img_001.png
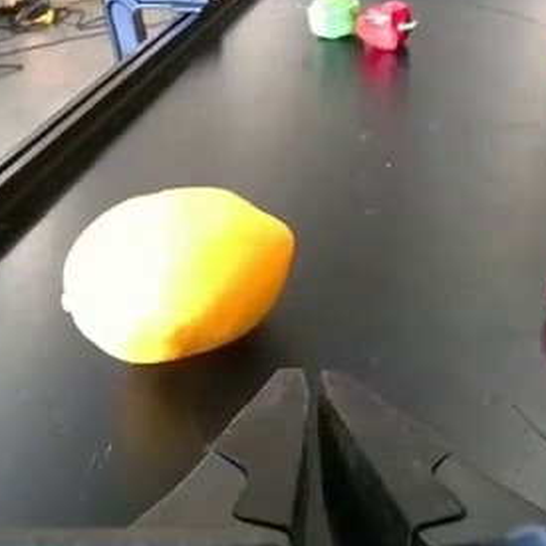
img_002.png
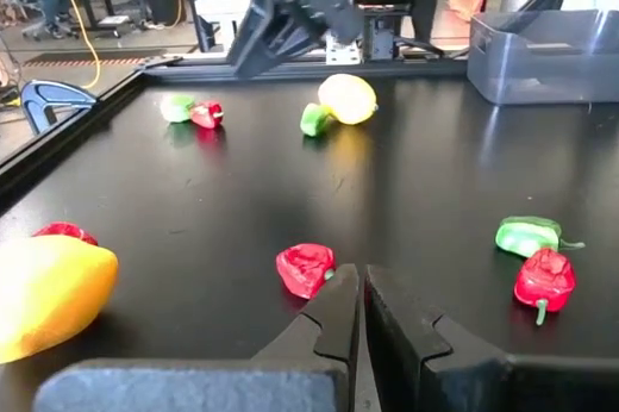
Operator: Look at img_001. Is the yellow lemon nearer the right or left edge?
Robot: left
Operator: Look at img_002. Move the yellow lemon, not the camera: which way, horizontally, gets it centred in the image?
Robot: right
